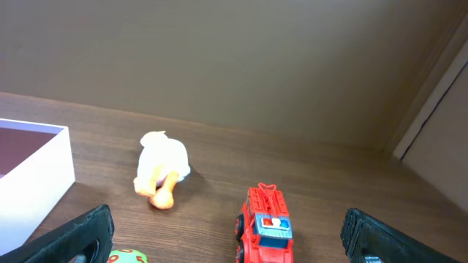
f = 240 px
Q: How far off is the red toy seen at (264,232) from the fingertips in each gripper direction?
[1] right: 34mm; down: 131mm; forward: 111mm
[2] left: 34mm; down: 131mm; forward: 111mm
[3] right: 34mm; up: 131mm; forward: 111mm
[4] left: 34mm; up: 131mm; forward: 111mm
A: [1]
